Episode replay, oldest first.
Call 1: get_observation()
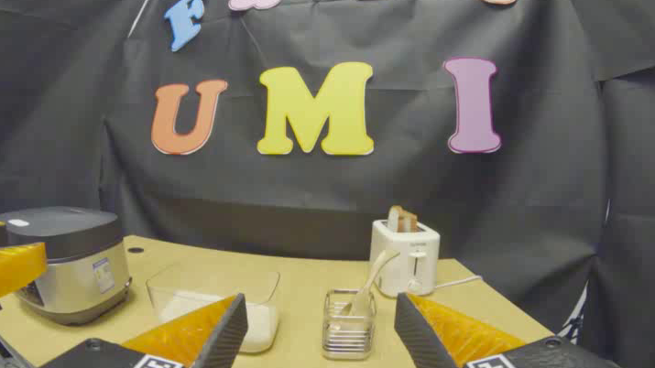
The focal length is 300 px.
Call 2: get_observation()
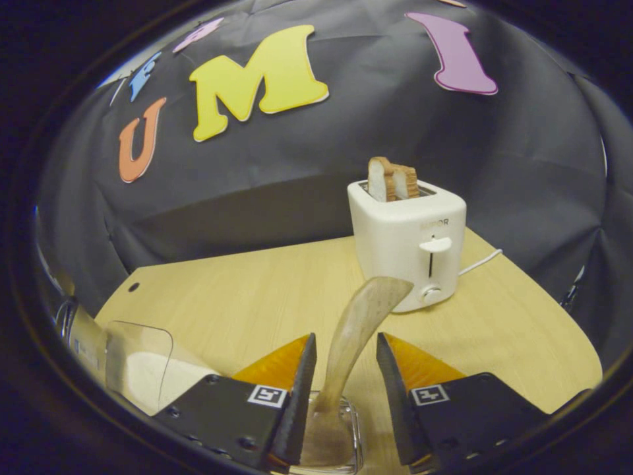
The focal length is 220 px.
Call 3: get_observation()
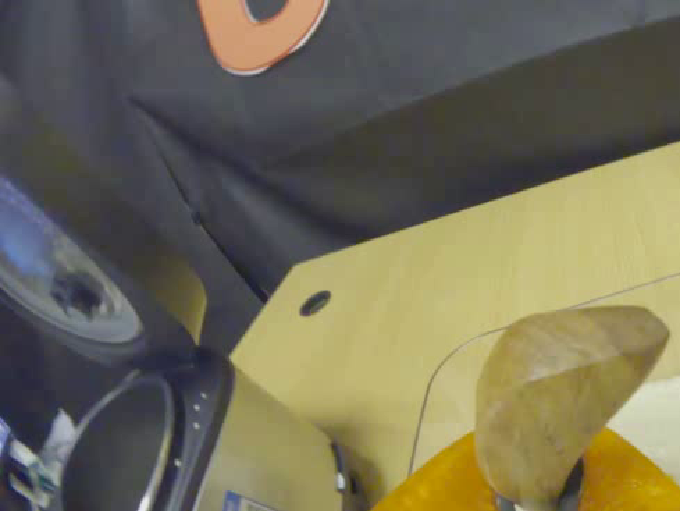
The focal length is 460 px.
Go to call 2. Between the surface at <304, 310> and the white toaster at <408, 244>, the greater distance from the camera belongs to the surface at <304, 310>.
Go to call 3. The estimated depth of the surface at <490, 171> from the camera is 0.604 m.
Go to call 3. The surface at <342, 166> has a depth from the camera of 0.725 m.
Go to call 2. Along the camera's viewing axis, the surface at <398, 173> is 0.274 m out.
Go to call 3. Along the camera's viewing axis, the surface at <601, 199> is 0.438 m out.
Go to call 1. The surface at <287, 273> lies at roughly 0.744 m from the camera.
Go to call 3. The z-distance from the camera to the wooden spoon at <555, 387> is 0.077 m.
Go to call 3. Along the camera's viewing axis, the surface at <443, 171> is 0.641 m out.
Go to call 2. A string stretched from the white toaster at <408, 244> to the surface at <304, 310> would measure 0.183 m.
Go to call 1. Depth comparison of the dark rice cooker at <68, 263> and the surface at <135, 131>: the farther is the surface at <135, 131>.
